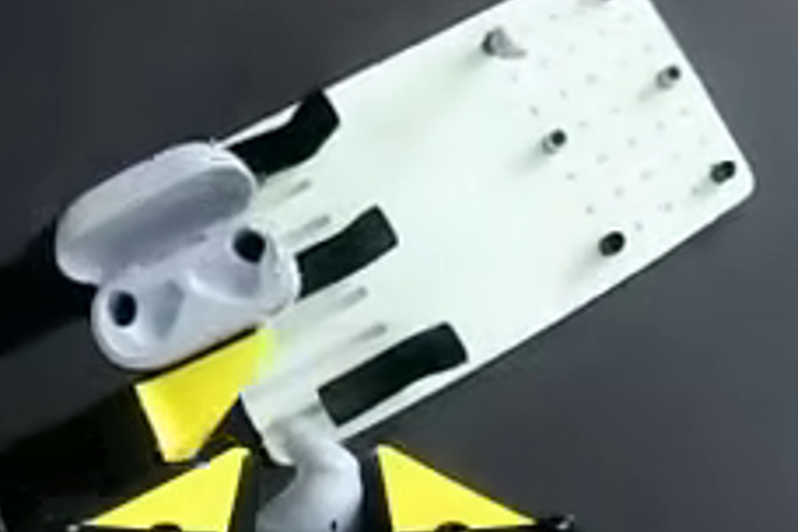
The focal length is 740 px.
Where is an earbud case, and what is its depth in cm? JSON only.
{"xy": [162, 271], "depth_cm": 16.7}
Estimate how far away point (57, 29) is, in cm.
39.5
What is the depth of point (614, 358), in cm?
35.5
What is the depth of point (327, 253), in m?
0.335
